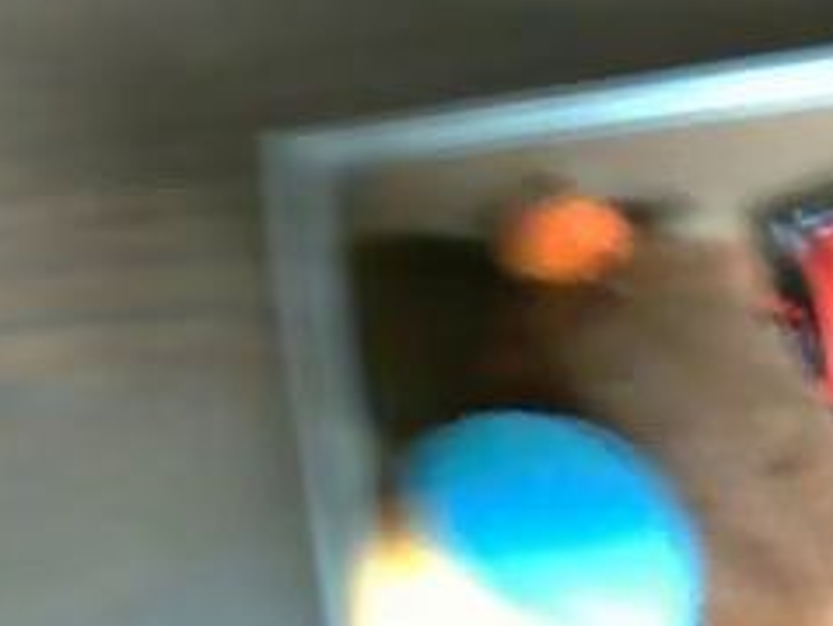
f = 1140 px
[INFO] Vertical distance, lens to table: 0.286 m
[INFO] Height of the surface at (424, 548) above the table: 0.109 m
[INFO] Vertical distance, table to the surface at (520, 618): 0.110 m
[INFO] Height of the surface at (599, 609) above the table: 0.111 m
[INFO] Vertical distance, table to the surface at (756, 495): 0.082 m
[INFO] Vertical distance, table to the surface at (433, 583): 0.109 m
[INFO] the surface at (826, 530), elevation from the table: 0.080 m
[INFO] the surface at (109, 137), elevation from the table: 0.000 m
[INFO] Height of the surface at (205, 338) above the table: 0.000 m
